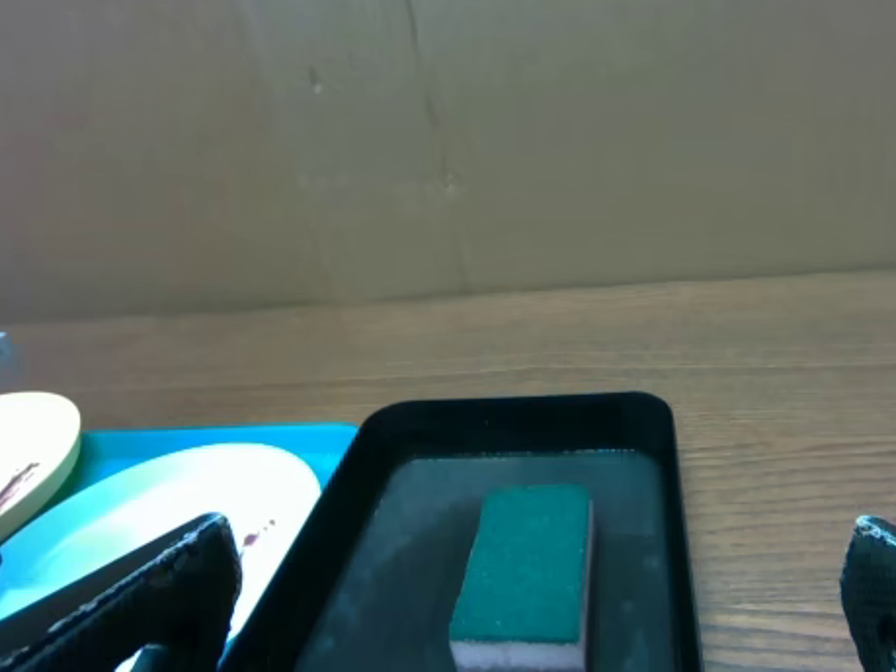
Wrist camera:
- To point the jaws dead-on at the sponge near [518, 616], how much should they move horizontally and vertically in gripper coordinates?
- Left 0.009m, then down 0.151m.
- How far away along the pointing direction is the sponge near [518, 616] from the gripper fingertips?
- About 0.115m.
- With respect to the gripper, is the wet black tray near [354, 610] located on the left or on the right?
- Left.
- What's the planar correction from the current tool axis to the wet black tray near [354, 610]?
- Left 0.092m, then down 0.191m.
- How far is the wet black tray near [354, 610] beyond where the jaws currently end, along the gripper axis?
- About 0.152m.
